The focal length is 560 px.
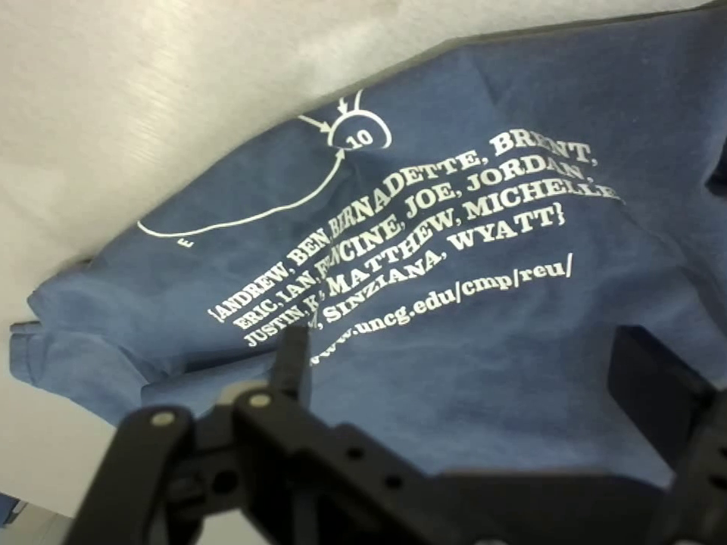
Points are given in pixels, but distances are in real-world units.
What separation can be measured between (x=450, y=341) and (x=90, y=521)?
0.870ft

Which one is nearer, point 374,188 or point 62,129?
point 374,188

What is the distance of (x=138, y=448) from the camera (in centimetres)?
9.9

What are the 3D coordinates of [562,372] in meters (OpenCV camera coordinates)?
(0.116, 0.059, 0.327)

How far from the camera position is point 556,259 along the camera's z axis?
0.916ft

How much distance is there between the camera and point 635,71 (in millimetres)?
201

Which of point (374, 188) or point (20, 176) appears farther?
point (20, 176)

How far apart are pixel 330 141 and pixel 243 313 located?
0.146 metres

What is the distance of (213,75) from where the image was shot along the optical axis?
0.862ft

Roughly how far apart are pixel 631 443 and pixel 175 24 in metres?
0.340

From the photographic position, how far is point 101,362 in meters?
0.408

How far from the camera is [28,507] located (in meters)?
0.808

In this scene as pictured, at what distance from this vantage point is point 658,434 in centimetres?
13.7

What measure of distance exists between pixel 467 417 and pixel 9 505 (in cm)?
79.2

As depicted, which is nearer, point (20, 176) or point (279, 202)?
point (279, 202)

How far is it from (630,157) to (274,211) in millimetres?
169

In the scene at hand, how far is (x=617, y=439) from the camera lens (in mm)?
342

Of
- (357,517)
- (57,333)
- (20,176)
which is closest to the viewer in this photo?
(357,517)

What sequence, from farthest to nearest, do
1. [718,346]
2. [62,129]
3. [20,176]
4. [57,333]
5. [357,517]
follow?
[57,333]
[20,176]
[62,129]
[718,346]
[357,517]

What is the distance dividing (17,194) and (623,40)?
33.2 cm

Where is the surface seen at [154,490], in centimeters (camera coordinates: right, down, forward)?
(-3.4, 3.5, 8.9)

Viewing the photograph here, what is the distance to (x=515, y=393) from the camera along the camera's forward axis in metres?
0.347

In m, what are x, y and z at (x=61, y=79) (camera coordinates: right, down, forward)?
(-0.152, -0.098, 0.278)
